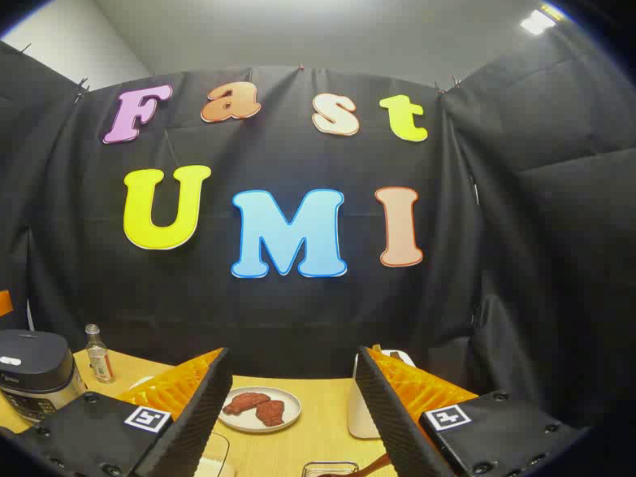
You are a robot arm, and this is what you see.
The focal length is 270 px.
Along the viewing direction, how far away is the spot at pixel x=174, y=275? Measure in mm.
I'd say 733 millimeters.
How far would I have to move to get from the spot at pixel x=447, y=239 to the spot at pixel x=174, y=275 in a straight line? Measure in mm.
About 968 millimeters, straight-line.
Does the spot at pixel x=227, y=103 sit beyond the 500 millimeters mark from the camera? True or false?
true
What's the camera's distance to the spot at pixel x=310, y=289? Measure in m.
Roughly 0.81 meters.
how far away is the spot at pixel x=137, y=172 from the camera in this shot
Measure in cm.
The camera is 72 centimeters from the spot at pixel x=137, y=172.
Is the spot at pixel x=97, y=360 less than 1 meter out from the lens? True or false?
true
